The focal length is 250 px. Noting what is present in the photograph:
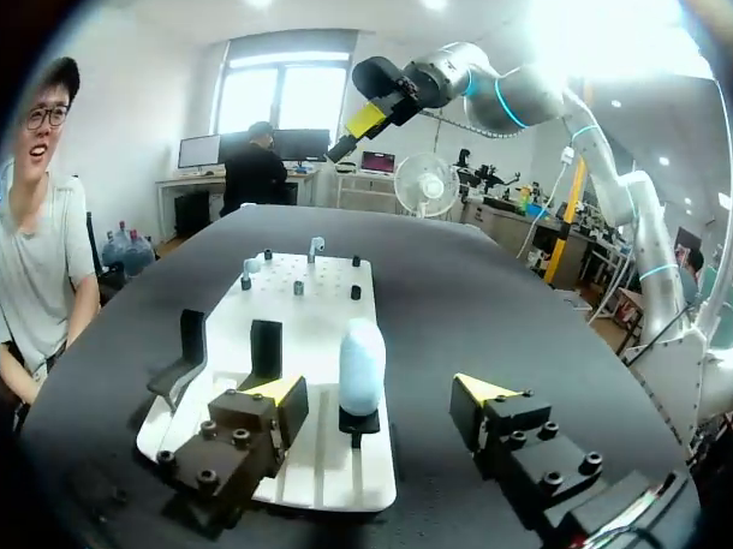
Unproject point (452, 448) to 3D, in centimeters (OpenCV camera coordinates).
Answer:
(5.2, 10.7, 12.1)

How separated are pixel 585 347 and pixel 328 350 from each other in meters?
0.305

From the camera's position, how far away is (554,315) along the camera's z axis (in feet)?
0.931

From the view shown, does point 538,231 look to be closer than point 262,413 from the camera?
No

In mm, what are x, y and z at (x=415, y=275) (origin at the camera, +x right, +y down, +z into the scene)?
(66, 1, 340)

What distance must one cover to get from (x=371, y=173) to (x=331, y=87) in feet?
3.882

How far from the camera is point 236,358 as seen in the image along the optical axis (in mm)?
162

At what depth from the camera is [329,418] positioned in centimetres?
13.1

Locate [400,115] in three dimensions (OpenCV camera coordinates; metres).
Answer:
(0.043, -0.212, 0.288)

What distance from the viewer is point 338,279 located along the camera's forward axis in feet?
0.964

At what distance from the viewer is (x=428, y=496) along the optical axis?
9.2cm

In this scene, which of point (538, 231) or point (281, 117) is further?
point (281, 117)

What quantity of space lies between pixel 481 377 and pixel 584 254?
6.996 feet

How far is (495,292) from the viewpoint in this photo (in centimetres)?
32.5

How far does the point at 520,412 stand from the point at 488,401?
15 mm

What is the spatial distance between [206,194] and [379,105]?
2826 mm

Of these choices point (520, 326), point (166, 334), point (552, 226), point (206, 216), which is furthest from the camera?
point (206, 216)

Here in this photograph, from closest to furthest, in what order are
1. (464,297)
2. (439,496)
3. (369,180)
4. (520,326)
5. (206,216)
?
(439,496) < (520,326) < (464,297) < (369,180) < (206,216)

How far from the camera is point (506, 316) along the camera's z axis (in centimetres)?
26.9

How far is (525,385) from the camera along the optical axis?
0.559 ft

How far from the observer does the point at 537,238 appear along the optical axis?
59.99 inches

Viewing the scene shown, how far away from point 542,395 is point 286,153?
2.456m

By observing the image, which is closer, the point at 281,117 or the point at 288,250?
the point at 288,250
